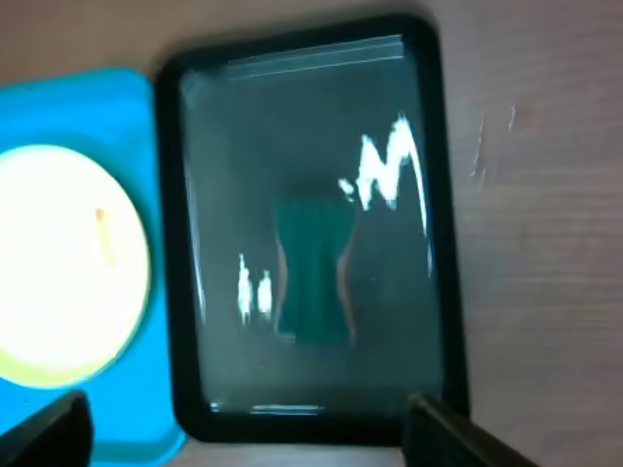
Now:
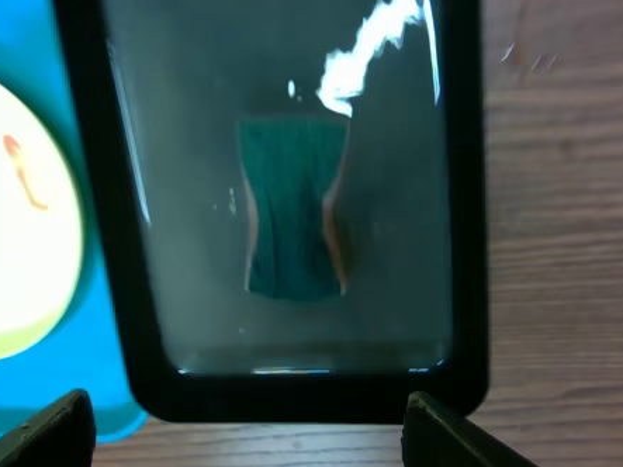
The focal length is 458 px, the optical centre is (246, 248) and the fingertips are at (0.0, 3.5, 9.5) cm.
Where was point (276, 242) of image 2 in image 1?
[301, 293]
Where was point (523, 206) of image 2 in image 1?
[493, 281]
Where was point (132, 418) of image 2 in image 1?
[169, 449]
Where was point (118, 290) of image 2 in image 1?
[175, 327]
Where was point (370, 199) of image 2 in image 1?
[373, 266]
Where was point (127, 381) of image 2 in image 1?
[172, 405]
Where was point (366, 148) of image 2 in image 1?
[369, 228]
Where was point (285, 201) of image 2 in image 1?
[309, 261]
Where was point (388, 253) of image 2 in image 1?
[388, 310]
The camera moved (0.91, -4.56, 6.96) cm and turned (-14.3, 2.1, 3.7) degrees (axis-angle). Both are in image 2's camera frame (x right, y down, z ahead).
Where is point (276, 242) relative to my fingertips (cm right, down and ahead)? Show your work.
Match in image 1: (301, 293)
Lens distortion: small
Without the rotation = (301, 293) rotated by (14.3, -2.1, -3.7) degrees = (283, 175)
Parallax in y = 175 - 242 = -67 px
Pixels from centre = 175 - 248 = -73 px
Depth = (focal length × move down - pixels from centre × move ahead) / parallax = (458 × (-4.56) - (-73) × 6.96) / (-67) = (-2088.48 - (-508.08)) / (-67) = -1580.4 / (-67) = 23.6 cm
Right of the camera = (x - centre x) × depth / focal length = (276 - 246) × 23.6 / 458 = 1.5 cm
Down from the camera = (y - centre y) × depth / focal length = (242 - 248) × 23.6 / 458 = -0.3 cm
From the fingertips = (right, down, depth) - fingertips = (1.5, -0.3, 23.6) - (0.0, 3.5, 9.5) = (1.5, -3.8, 14.1) cm
Would closing now pinch that exact spot? no
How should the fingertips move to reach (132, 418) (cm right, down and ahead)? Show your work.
Match in image 1: (169, 449)
Lens distortion: small
Without the rotation = (169, 449) rotated by (14.3, -2.1, -3.7) degrees = (167, 329)
Parallax in y = 329 - 418 = -89 px
Pixels from centre = 329 - 248 = 81 px
Depth = (focal length × move down - pixels from centre × move ahead) / parallax = (458 × (-4.56) - 81 × 6.96) / (-89) = (-2088.48 - 563.76) / (-89) = -2652.24 / (-89) = 29.8 cm
Right of the camera = (x - centre x) × depth / focal length = (132 - 246) × 29.8 / 458 = -7.4 cm
Down from the camera = (y - centre y) × depth / focal length = (418 - 248) × 29.8 / 458 = 11.1 cm
From the fingertips = (right, down, depth) - fingertips = (-7.4, 11.1, 29.8) - (0.0, 3.5, 9.5) = (-7.4, 7.6, 20.3) cm
Would closing now pinch that exact spot? no
